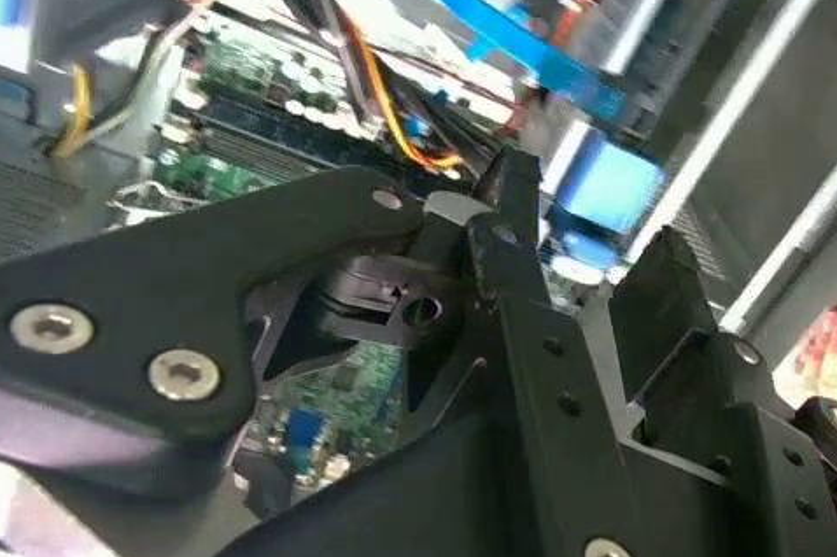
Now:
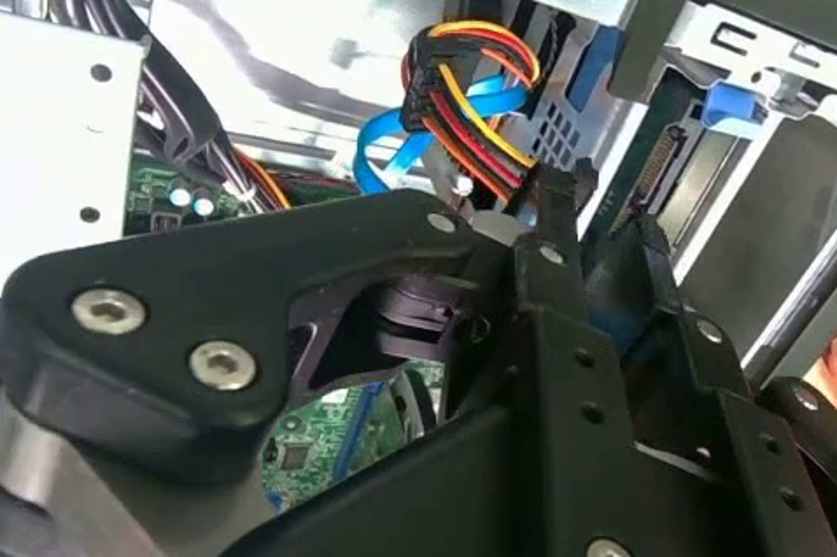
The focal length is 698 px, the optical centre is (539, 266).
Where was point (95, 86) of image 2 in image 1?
out of view
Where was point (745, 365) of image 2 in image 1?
[771, 265]
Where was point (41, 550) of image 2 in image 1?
on the gripper
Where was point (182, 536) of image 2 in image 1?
on the gripper
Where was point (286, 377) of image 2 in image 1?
on the gripper
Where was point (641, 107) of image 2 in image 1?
out of view
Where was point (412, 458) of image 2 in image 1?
on the gripper
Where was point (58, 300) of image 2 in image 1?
on the gripper
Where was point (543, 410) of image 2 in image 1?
on the gripper
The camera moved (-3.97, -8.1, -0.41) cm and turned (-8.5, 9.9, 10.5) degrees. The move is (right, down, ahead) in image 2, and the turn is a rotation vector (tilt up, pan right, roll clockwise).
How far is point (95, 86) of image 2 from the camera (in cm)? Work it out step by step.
Same point in image 1: out of view, so can't triangulate
Estimated depth ≈ 12.3 cm
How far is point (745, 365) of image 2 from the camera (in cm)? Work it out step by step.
Same point in image 1: (771, 265)
Lens distortion: small
Corrected for the turn = (771, 265) rotated by (8.5, -9.9, -10.5) degrees = (633, 133)
Shift in y = 133 - 365 = -232 px
Pixels from centre = 133 - 266 = -133 px
Depth = (focal length × move down - pixels from centre × move ahead) / shift = (698 × (-8.1) - (-133) × (-0.41)) / (-232) = (-5653.8 - 54.53) / (-232) = -5708.33 / (-232) = 24.6 cm
